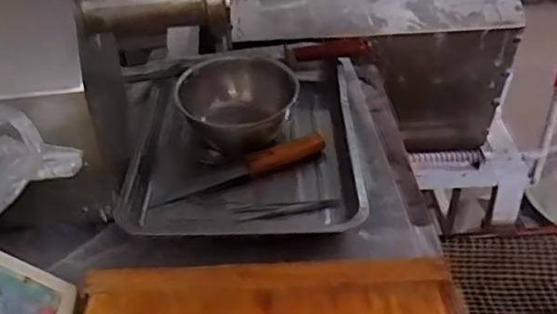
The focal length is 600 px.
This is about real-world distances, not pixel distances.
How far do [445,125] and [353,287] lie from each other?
30.67 inches

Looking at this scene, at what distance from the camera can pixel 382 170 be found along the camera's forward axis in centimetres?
77.4

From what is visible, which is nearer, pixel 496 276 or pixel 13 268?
pixel 13 268

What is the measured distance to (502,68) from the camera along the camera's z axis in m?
1.173

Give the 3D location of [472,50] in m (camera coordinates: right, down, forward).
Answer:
(0.345, -0.190, 1.103)

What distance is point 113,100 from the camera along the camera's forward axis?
2.933 feet

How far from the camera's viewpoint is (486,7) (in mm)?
1107

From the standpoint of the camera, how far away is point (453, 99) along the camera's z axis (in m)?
1.257

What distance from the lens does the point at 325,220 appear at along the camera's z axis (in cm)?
72.4

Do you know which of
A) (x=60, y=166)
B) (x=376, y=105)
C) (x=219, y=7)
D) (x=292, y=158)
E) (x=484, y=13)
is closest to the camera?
(x=60, y=166)

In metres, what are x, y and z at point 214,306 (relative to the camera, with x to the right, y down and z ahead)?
(-0.063, 0.147, 0.583)

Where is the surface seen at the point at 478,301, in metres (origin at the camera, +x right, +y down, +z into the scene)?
(0.371, 0.270, 1.152)

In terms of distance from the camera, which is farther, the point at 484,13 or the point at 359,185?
the point at 484,13

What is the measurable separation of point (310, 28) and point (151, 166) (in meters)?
0.387

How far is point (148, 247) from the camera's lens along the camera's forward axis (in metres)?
0.669

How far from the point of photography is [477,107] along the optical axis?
127.5cm

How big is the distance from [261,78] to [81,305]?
1.351 ft

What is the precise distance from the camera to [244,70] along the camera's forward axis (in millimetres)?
846

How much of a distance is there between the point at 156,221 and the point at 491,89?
777 mm

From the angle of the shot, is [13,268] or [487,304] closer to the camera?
[13,268]

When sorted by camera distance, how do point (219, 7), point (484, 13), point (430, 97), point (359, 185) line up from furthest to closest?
point (430, 97) > point (484, 13) > point (359, 185) > point (219, 7)

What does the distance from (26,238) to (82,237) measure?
0.066 m

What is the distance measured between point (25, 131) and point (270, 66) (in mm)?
444
